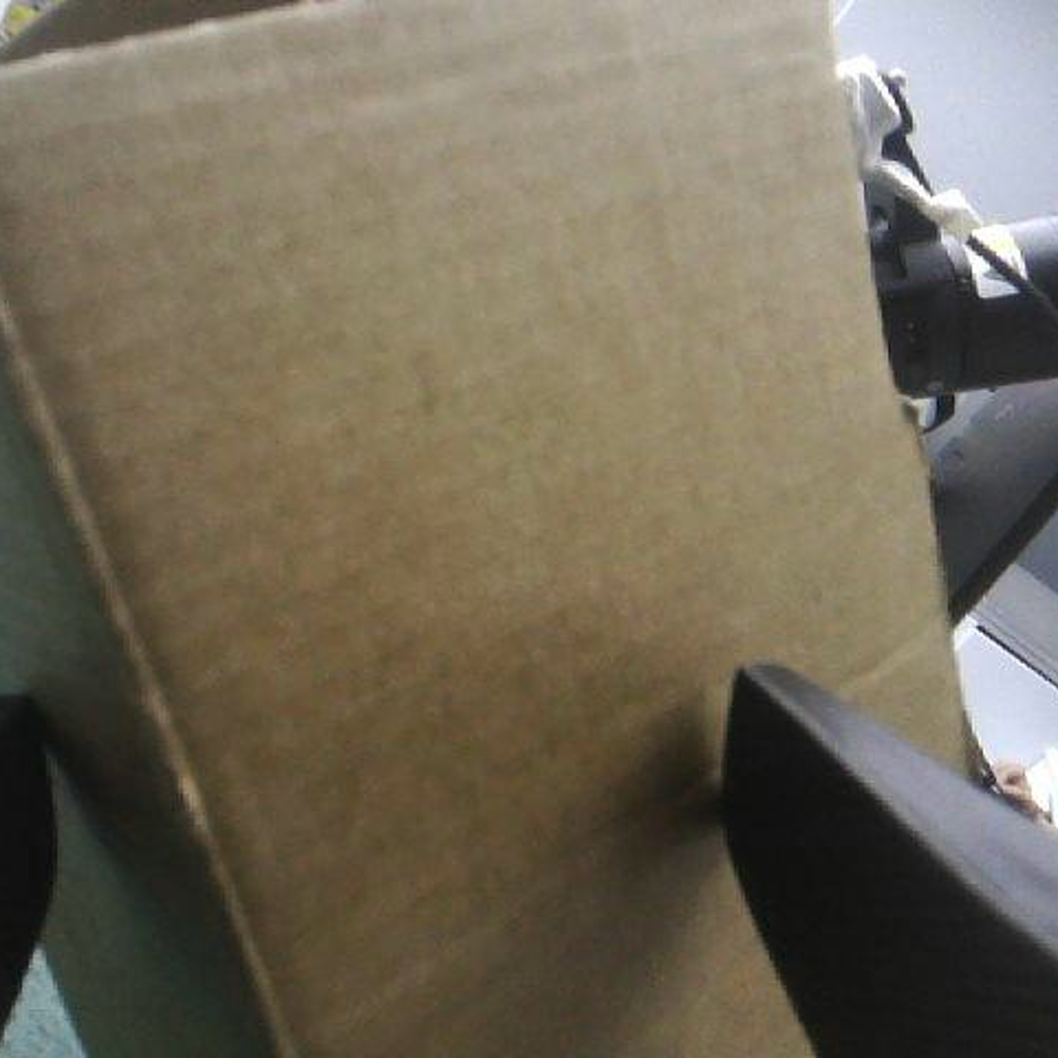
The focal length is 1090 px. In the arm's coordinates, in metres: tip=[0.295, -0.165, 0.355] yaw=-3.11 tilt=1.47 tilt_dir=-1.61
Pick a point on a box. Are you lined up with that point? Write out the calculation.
Box: pixel (426, 441)
Going straight down, the gripper lands at: (387, 760)
Gap right in the picture ≈ -0.021 m, ignoring height (the point only appears right of the landing spot because of the viewpoint)
Gap up in the picture ≈ -0.003 m
Picture right, in the arm's axes = (cos(yaw), sin(yaw)) = (cos(-3.11), sin(-3.11)) = (-1.000, -0.032)
Picture up, in the arm's axes = (-sin(yaw), cos(yaw)) = (0.032, -1.000)
Move = gap right * picture right + gap up * picture up = -0.021 * (-1.000, -0.032) + (-0.003) * (0.032, -1.000) = (0.021, 0.004) m
Target = tip + move = (0.295, -0.165) + (0.021, 0.004) = (0.316, -0.161) m
Length of the move = sqrt(0.021^2 + 0.004^2) = 0.021 m
Lined up (within 0.02 m)? 0.021 >= 0.02, so no
